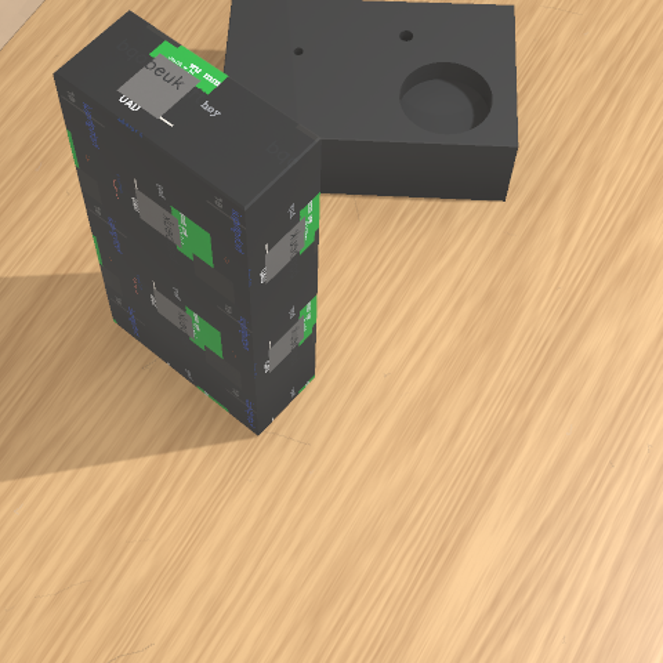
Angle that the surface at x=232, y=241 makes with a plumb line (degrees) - 0 degrees
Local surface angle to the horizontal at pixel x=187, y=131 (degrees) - 0 degrees
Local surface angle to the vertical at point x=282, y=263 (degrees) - 0 degrees
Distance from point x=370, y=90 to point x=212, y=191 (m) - 0.213 m
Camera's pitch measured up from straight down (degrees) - 29 degrees
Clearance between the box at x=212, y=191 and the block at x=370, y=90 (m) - 0.053 m
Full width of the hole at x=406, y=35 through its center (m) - 0.007 m
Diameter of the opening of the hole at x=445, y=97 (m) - 0.044 m
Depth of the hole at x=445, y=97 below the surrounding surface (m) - 0.013 m
